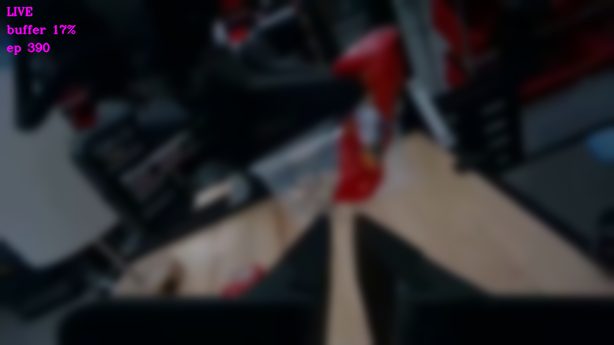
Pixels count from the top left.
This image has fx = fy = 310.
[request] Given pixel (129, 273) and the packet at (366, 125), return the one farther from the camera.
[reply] pixel (129, 273)
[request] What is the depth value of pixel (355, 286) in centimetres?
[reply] 41
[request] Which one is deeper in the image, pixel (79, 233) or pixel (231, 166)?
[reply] pixel (79, 233)
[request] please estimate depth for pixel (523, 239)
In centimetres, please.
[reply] 36
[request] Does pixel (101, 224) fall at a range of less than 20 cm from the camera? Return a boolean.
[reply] False
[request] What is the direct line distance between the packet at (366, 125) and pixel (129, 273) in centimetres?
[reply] 57
